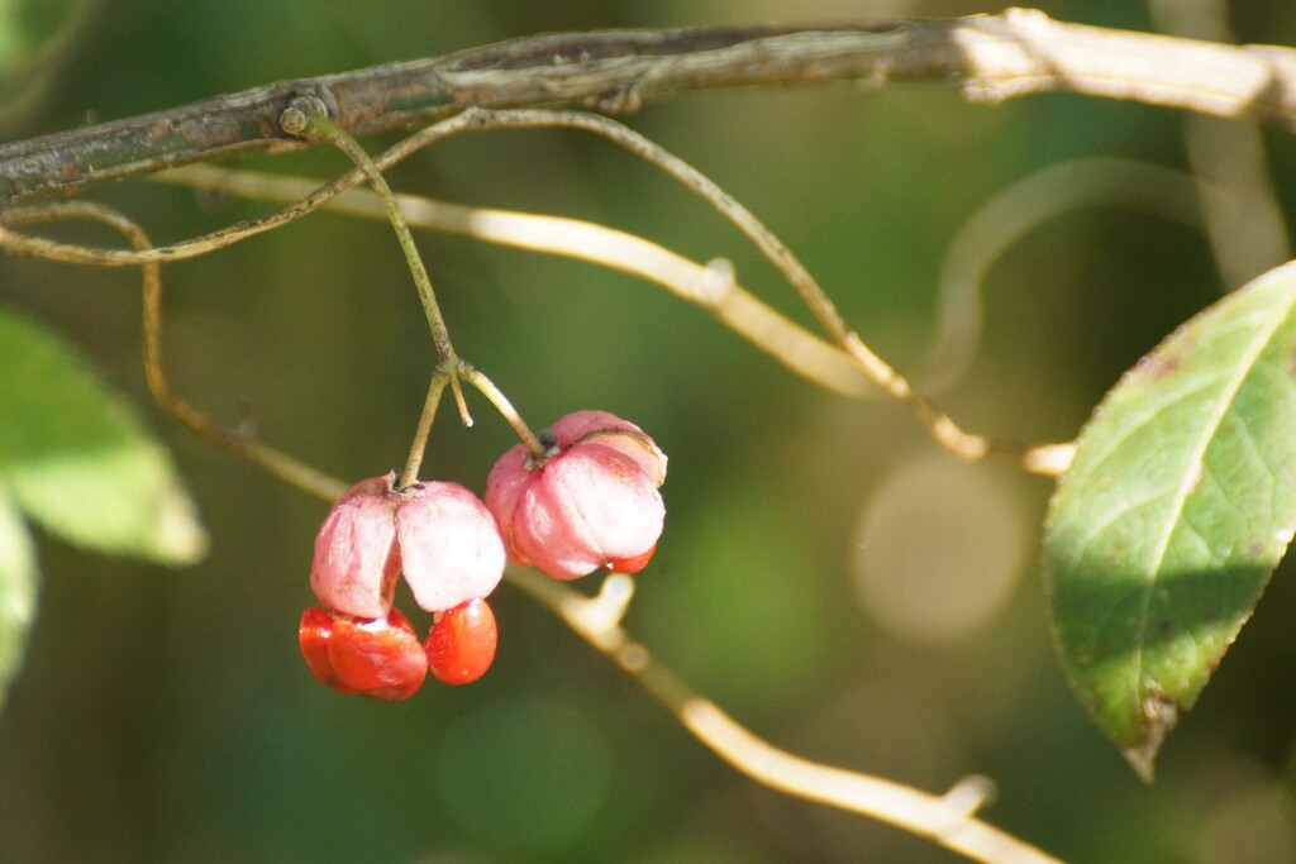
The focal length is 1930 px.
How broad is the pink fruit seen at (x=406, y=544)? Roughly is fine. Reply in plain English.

A gripper closing on the pink fruit seen at (x=406, y=544) needs an opening of about 10 millimetres.

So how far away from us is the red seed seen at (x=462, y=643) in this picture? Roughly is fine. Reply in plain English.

From the viewpoint of this photo, the red seed seen at (x=462, y=643) is 109 millimetres away.

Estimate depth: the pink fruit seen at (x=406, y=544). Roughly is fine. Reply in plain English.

The depth of the pink fruit seen at (x=406, y=544) is 106 millimetres.

